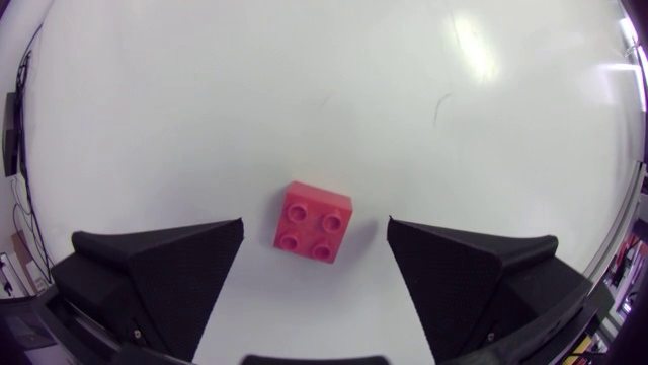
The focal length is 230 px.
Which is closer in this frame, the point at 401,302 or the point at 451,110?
the point at 451,110

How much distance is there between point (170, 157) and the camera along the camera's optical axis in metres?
0.126

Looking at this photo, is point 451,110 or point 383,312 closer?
point 451,110

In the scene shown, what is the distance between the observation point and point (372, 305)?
5.24 inches

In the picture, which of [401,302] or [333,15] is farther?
[401,302]

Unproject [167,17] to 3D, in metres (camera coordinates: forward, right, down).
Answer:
(0.110, -0.102, -0.102)

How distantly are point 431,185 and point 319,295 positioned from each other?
0.325 feet

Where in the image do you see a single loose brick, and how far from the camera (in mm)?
[311, 222], 104 mm

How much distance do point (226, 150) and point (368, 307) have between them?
0.138m

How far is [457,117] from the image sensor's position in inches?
4.25

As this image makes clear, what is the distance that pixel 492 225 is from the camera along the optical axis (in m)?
0.117

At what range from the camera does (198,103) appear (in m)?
0.119

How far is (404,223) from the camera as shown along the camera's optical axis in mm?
91

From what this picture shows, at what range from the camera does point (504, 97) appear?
0.335ft

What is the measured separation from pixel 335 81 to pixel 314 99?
0.57 inches

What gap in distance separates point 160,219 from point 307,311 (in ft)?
0.407

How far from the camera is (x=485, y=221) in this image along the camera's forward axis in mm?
117

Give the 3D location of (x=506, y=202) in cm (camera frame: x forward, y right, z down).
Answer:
(11.3, 12.9, 2.5)
